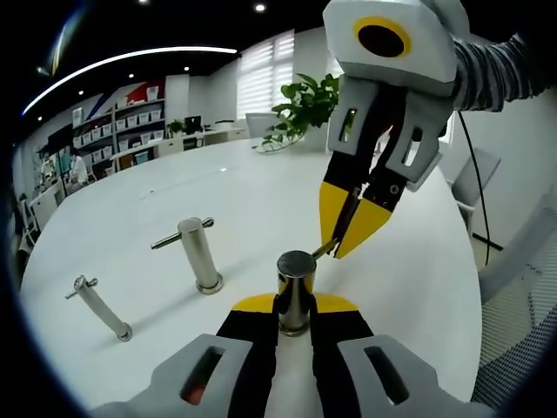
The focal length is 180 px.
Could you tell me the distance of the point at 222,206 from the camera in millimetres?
281

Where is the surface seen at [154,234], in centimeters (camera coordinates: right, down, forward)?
(-18.9, 3.0, 20.4)

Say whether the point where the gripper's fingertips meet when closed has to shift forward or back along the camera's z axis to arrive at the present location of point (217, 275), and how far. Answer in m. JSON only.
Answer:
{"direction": "forward", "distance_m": 0.028}

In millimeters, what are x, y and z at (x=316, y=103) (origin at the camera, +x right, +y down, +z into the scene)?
(102, -437, 637)

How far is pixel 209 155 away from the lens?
2.255 ft

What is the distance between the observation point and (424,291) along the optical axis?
0.134 meters

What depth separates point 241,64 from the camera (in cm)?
310.3

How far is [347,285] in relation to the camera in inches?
5.96

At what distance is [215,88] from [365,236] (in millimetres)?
5524

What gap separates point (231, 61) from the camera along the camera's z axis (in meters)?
3.221

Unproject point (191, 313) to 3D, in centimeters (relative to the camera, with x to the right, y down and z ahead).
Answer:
(-8.0, 8.0, 11.7)

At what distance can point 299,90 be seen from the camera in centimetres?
66.2

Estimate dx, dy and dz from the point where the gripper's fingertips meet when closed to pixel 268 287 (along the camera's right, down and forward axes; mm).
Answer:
(-23, 6, 33)

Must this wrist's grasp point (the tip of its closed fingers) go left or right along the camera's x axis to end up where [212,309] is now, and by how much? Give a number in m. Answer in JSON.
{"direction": "left", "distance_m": 0.066}

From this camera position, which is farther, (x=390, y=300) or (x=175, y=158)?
(x=175, y=158)

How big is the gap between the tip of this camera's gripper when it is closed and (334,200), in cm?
7.1

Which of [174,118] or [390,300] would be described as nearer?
[390,300]

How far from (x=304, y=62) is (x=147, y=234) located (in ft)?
10.394

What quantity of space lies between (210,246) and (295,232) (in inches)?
4.05

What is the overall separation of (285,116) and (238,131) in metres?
2.409

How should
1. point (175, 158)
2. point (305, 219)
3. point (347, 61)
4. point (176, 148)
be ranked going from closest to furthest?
point (347, 61) → point (305, 219) → point (175, 158) → point (176, 148)

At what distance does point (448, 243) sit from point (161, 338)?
35.3 centimetres

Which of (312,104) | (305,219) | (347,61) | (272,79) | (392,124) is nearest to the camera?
(347,61)

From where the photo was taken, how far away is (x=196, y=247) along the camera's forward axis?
11.7 centimetres

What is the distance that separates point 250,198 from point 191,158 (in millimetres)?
534

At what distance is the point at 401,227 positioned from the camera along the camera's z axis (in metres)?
0.236

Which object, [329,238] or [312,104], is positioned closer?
[329,238]
